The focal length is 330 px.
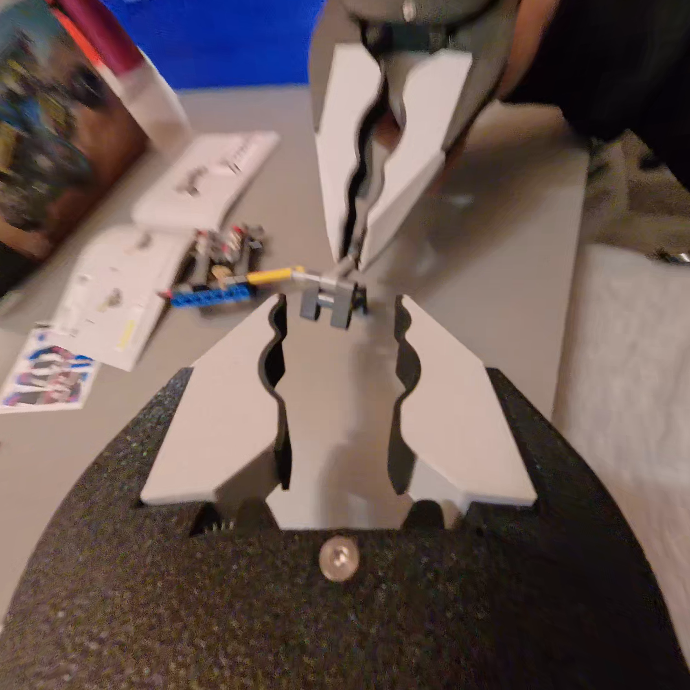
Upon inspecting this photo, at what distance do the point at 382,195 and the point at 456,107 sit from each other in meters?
0.047

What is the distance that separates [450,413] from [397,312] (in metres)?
0.057

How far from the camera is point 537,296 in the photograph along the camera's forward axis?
0.620ft

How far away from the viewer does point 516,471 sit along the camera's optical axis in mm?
68

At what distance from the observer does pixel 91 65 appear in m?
0.309

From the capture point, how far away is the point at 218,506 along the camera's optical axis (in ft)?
0.209

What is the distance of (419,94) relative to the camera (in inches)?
5.64

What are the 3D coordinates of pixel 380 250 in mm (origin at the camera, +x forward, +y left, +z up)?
(161, -18, 47)

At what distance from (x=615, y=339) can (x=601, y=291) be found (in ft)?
0.143

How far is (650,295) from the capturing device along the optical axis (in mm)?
239

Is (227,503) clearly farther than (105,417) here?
No

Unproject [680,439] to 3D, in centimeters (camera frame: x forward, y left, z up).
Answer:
(18.6, -18.7, -5.2)

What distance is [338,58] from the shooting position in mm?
151

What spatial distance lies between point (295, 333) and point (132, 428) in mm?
144

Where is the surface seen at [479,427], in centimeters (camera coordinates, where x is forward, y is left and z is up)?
(7.7, -3.1, -1.9)

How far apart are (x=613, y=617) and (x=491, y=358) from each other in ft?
0.461

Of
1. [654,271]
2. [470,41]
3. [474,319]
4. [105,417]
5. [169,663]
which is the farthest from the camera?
[654,271]

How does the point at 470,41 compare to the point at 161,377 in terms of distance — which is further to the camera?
the point at 161,377

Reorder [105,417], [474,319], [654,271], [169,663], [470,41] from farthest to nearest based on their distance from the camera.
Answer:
[654,271] > [105,417] > [474,319] > [470,41] > [169,663]

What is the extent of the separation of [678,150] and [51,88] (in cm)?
50.7

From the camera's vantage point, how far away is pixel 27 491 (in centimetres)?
21.0

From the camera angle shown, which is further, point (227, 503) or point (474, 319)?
point (474, 319)

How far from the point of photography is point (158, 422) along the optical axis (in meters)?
0.077
